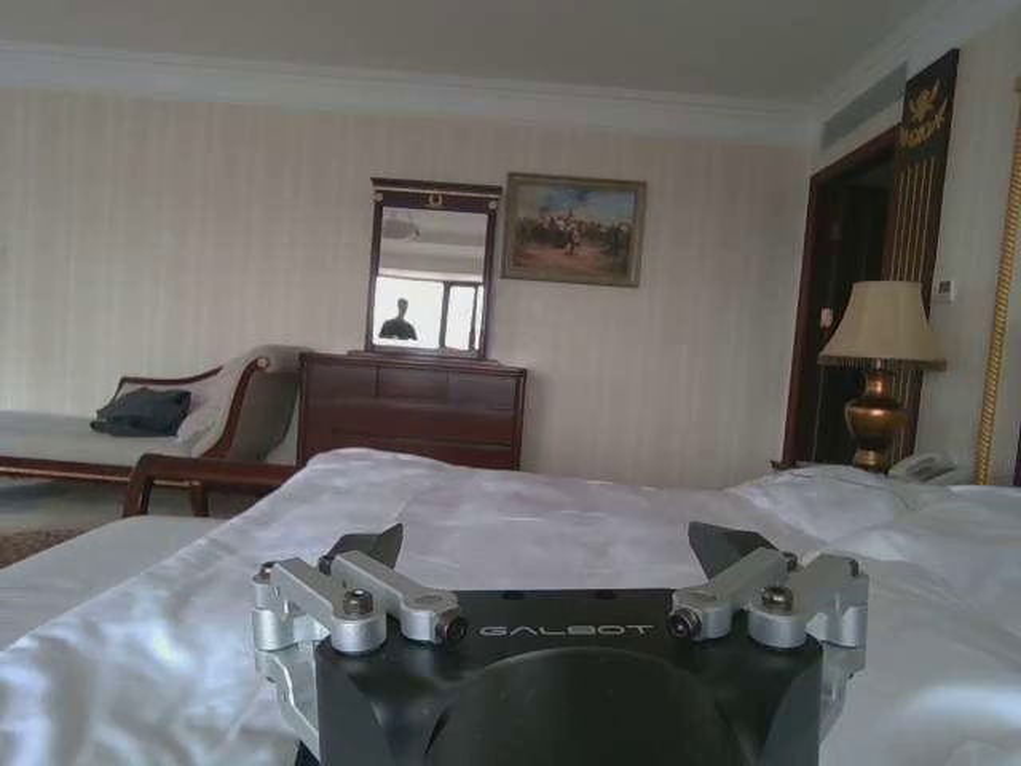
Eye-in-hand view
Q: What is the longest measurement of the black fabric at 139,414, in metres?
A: 0.447
